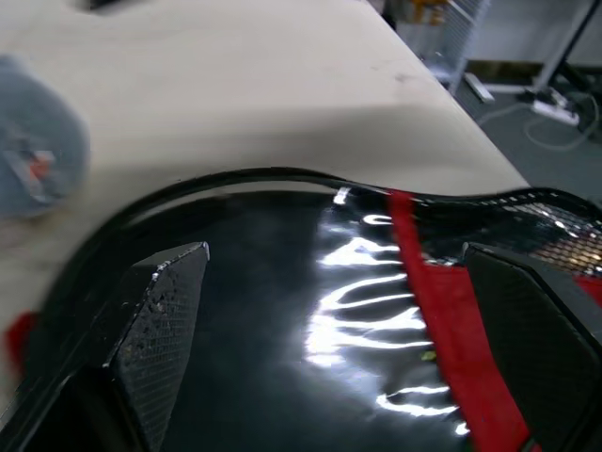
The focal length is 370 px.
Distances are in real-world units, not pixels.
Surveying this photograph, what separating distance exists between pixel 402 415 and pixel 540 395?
8.3 cm

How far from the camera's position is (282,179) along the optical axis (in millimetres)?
198

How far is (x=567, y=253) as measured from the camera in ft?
0.627

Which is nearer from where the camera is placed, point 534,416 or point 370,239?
point 534,416

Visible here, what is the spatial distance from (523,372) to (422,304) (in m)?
0.100

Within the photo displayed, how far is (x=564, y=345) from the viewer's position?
0.063 meters

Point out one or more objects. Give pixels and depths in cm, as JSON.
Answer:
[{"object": "case", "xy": [282, 311], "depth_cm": 16.2}]

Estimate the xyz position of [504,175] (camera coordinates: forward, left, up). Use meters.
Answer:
(0.256, -0.141, 0.037)

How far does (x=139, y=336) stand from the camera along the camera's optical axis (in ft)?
0.207

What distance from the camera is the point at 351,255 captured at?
18.4 centimetres

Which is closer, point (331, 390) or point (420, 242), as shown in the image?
point (331, 390)

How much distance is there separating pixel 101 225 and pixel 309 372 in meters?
0.124

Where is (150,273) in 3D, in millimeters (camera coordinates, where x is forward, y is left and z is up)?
(72, 29, -9)

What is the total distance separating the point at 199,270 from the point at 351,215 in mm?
111

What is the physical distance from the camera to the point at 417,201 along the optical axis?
7.71 inches

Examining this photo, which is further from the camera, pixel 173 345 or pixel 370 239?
pixel 370 239

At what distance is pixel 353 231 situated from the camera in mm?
190

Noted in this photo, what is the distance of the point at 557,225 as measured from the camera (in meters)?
0.198
